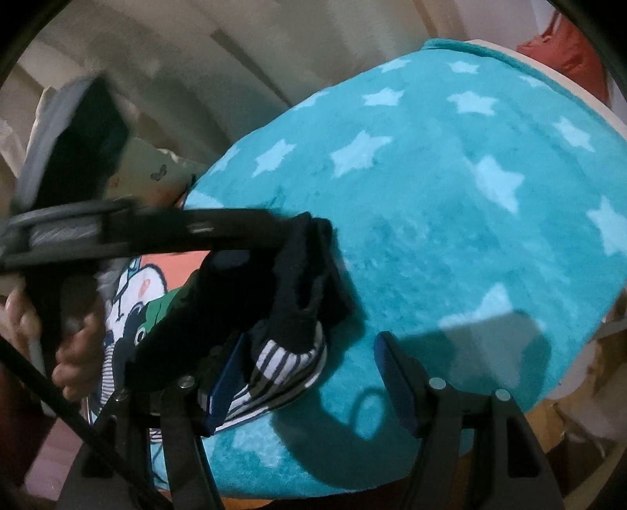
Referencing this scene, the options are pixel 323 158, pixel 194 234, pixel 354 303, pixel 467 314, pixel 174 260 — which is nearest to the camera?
pixel 194 234

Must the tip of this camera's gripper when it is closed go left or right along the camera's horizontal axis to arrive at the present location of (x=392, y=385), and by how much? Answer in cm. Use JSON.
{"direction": "right", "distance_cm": 3.2}

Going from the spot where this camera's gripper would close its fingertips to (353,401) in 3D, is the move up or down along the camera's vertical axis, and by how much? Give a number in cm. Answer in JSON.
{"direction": "down", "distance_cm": 3.3}

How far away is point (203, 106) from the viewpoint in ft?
0.882

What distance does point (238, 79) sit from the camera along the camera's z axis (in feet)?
0.820

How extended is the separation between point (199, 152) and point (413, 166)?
323 millimetres

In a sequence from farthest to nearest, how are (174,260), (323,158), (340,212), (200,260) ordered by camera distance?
(174,260)
(200,260)
(323,158)
(340,212)

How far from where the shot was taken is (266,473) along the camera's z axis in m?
0.113

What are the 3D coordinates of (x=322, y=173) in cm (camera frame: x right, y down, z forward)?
(1.1, -8.2, 19.3)

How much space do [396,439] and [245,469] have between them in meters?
0.107

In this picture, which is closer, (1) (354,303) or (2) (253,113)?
(1) (354,303)

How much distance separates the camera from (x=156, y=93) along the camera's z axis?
217mm

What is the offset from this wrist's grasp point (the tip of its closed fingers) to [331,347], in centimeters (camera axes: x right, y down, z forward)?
(1.1, 0.7, 0.0)

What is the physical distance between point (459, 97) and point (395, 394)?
0.258 meters

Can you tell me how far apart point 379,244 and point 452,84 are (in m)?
0.218

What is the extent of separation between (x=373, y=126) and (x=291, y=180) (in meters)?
0.093

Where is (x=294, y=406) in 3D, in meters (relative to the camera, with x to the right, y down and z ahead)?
(-0.009, 0.080, 0.125)

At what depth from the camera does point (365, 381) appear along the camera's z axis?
113 millimetres

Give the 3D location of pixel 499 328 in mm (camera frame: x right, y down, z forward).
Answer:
(93, 29, 88)

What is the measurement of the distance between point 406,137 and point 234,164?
21.5 centimetres

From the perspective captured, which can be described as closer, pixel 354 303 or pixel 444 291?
pixel 444 291

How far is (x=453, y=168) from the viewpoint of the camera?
0.439 ft

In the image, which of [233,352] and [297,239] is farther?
[297,239]

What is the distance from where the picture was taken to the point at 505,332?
0.086 meters

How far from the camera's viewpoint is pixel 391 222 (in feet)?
0.455

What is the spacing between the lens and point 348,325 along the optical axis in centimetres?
13.0

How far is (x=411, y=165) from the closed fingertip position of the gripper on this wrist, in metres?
0.135
